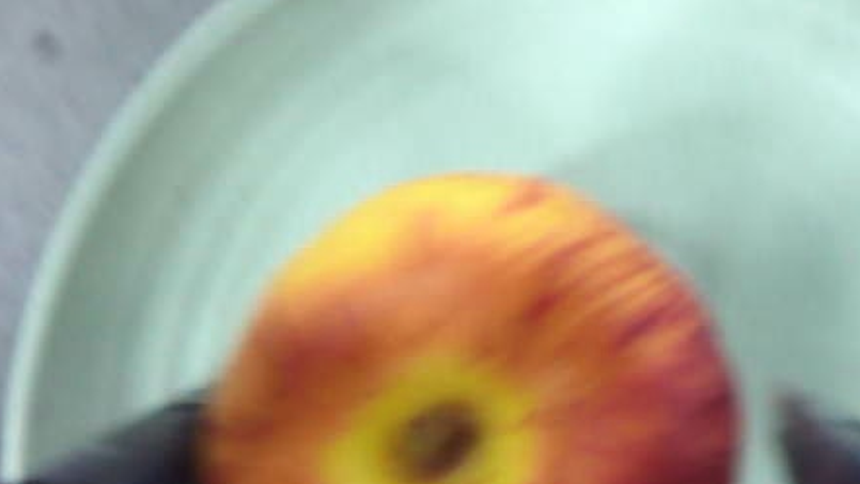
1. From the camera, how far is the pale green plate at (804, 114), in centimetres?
roughly 16.8 centimetres
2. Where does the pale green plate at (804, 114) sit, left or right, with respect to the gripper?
right
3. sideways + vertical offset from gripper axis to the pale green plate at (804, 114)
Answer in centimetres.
right by 5.7 centimetres / up by 3.2 centimetres
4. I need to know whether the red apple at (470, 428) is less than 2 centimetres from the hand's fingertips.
nope
